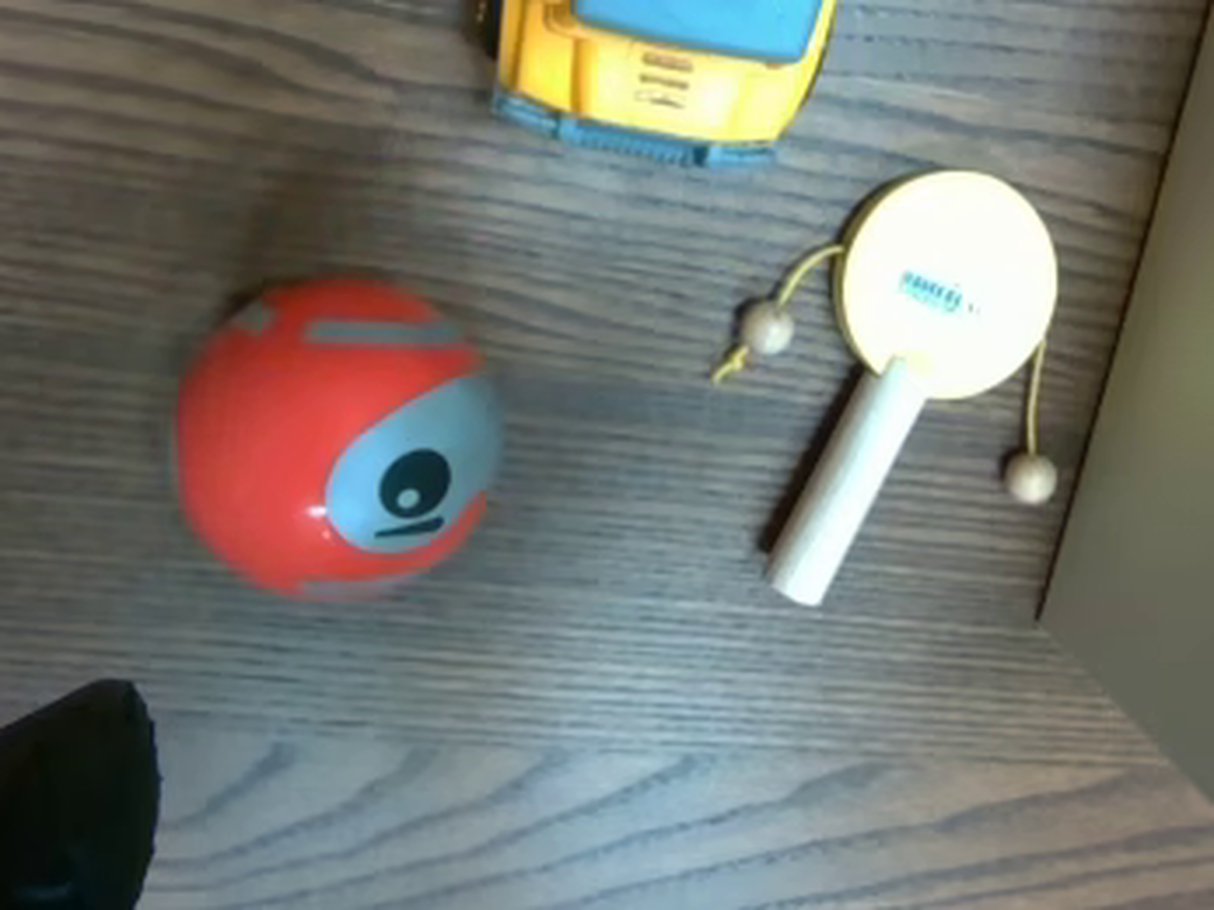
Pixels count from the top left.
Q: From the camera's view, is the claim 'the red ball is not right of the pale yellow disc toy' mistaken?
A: no
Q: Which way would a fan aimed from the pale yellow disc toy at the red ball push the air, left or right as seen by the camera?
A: left
